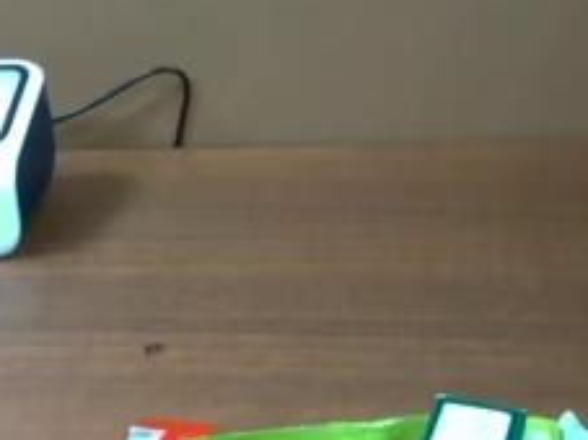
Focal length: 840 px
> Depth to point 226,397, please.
0.391 meters.
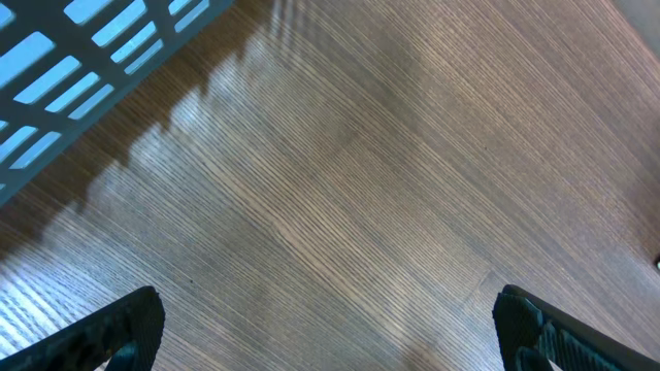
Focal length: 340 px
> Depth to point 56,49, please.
0.126 meters.
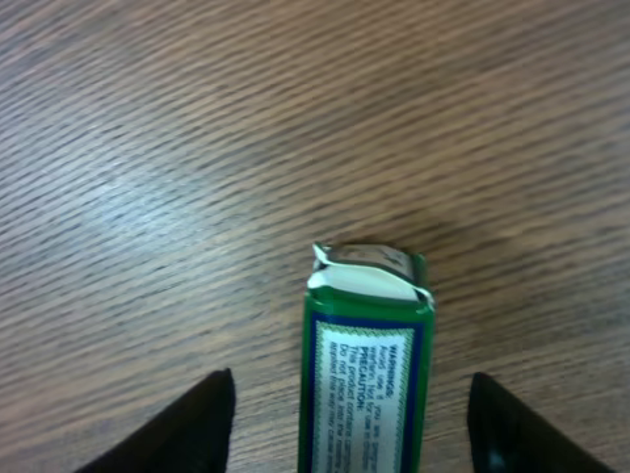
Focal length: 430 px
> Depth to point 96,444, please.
0.138 meters.
